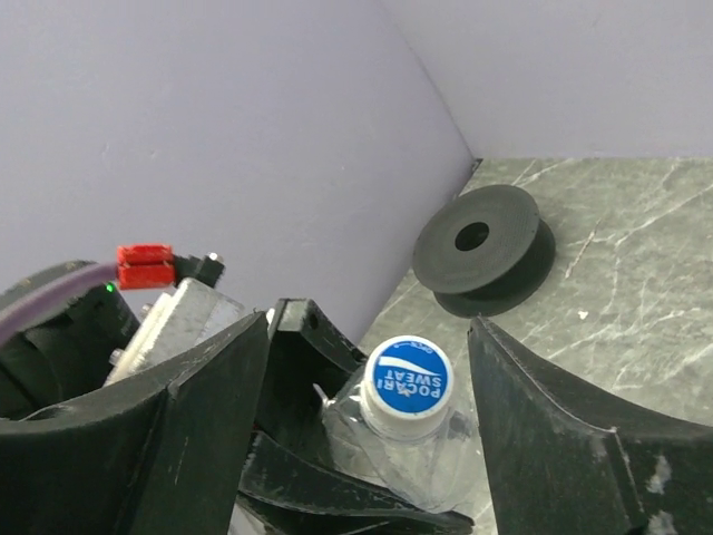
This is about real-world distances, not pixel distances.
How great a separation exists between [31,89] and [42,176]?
0.301ft

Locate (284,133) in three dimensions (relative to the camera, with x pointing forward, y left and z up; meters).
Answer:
(0.701, 0.102, 0.193)

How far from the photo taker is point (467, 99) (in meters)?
0.82

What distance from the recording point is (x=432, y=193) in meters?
0.88

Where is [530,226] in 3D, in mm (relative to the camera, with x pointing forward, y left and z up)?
(629, -232, 54)

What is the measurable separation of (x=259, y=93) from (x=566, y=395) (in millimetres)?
667

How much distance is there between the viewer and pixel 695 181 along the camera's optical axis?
1.945 ft

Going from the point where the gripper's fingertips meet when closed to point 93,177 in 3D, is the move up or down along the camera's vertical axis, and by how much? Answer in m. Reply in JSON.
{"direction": "up", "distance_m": 0.122}

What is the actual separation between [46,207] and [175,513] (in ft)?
1.88

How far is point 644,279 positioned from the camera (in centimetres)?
55.7

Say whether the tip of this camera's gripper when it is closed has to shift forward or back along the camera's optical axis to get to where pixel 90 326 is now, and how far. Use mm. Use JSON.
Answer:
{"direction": "forward", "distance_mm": 70}

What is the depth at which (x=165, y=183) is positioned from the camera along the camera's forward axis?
62.0cm

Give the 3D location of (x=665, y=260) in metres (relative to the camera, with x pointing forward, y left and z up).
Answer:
(0.554, -0.370, 0.009)

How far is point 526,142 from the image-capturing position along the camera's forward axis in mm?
805

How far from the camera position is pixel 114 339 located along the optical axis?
9.01 inches

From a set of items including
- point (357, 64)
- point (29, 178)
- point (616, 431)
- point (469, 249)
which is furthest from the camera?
point (357, 64)

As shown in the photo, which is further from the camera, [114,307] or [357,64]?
[357,64]

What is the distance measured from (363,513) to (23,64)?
0.57m

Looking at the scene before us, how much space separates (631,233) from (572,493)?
2.096ft

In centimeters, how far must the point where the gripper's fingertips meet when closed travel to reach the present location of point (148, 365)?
7.0

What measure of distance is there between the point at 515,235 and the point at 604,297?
0.443 ft

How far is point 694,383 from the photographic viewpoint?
457mm

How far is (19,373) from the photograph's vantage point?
214 millimetres

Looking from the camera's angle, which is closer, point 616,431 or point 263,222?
point 616,431

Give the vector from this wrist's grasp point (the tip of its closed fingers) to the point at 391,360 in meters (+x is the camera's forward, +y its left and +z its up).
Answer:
(0.007, -0.009, -0.012)

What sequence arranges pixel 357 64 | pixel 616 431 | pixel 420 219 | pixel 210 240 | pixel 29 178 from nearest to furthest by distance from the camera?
pixel 616 431 < pixel 29 178 < pixel 210 240 < pixel 357 64 < pixel 420 219
